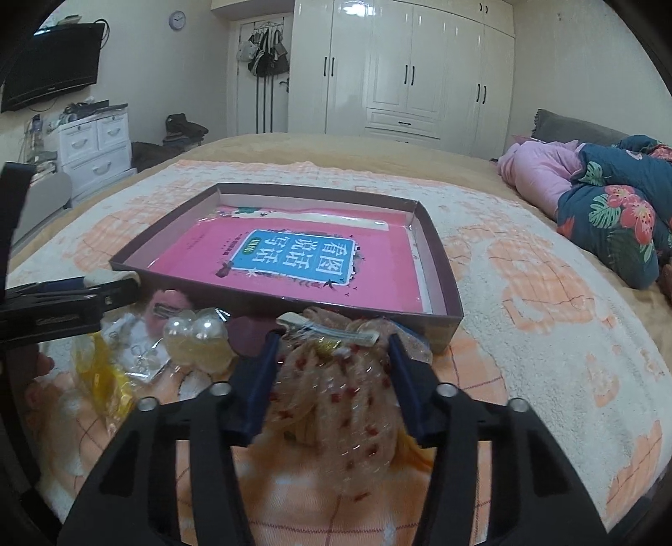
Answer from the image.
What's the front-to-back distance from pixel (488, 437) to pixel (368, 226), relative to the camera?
27.3 cm

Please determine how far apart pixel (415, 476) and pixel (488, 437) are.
6.1 cm

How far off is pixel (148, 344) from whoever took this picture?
14.0 cm

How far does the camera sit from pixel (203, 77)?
192.5 cm

